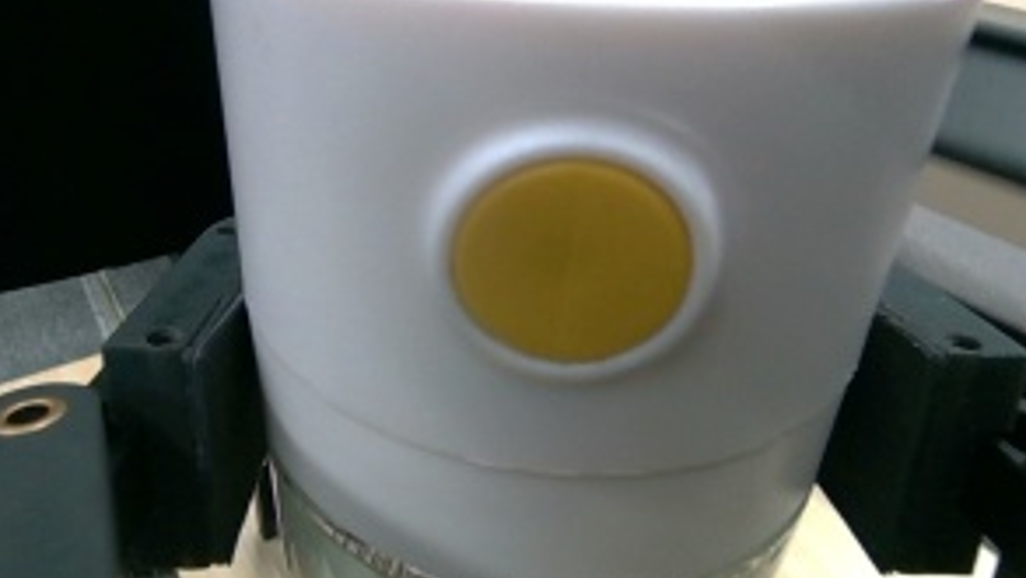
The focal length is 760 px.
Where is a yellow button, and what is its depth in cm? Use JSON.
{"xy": [572, 250], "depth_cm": 5.0}
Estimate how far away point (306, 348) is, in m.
0.06
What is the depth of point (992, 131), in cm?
138.3
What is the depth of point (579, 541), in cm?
6.2
